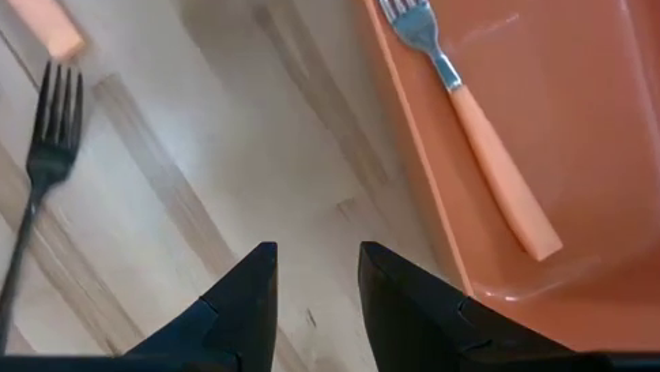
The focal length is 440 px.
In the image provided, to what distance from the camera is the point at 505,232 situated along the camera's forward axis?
273 millimetres

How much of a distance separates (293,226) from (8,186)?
161mm

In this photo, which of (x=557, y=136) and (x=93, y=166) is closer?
(x=93, y=166)

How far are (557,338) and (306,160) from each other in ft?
0.546

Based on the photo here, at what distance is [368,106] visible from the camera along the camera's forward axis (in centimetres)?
25.8

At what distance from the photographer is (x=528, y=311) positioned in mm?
270

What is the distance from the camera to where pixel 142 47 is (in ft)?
0.771

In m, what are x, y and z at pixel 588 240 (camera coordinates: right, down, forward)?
(0.153, 0.033, 0.279)

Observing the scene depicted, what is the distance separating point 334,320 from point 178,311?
92mm

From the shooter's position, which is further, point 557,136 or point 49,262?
point 557,136

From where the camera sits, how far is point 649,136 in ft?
0.915

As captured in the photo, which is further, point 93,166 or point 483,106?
point 483,106

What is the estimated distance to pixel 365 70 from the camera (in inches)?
10.06

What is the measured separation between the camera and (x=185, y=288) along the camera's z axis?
252mm

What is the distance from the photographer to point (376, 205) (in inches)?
10.42

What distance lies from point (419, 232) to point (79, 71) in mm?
213

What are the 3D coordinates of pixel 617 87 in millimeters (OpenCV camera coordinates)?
(165, -56, 273)

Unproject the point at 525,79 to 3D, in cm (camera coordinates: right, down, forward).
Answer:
(11.1, -6.0, 26.5)

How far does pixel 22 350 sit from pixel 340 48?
253 mm

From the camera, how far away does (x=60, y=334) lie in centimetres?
24.3

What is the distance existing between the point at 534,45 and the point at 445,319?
0.238 metres
